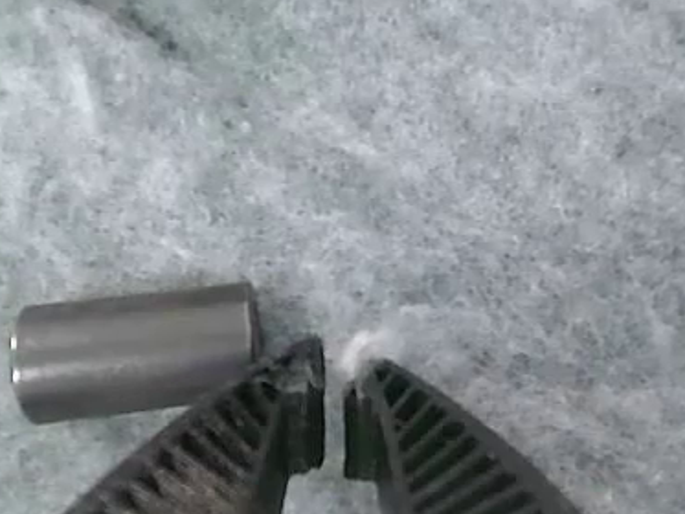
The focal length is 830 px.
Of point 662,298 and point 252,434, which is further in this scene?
point 662,298

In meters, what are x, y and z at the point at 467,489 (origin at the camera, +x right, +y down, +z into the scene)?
(0.015, 0.028, 0.099)

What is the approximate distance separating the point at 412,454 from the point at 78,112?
8.3cm

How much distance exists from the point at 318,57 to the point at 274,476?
0.244 ft

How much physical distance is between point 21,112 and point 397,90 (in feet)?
0.212

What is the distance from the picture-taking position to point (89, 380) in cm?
13.1

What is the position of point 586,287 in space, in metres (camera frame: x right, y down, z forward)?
(0.043, 0.005, 0.143)

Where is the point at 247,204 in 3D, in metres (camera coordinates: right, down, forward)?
(-0.016, -0.009, 0.144)

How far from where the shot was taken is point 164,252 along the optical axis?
144 mm

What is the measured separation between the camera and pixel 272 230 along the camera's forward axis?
0.144 m

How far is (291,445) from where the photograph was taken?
11.7 centimetres

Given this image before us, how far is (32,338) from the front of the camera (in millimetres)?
133

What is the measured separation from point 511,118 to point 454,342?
41mm

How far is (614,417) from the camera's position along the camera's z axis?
141 millimetres

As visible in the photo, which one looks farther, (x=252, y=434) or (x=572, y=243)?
(x=572, y=243)

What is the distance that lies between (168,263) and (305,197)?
0.026 m

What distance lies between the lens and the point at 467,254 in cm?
14.4

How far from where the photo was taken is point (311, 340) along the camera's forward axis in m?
0.134

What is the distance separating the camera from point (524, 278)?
14.3 cm
